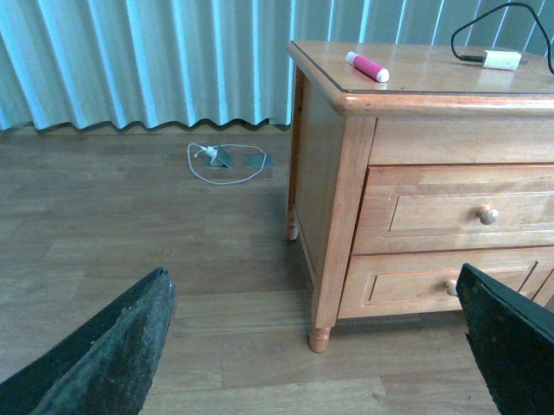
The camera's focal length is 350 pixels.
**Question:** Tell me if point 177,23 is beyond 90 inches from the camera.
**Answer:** Nope.

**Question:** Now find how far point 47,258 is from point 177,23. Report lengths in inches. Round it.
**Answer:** 38 inches.

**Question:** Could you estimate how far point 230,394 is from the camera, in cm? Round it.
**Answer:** 60 centimetres.

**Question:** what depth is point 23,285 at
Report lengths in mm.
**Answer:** 807 millimetres.

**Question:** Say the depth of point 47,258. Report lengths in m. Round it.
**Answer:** 0.88 metres.

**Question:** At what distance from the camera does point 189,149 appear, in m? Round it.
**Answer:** 1.46 metres.

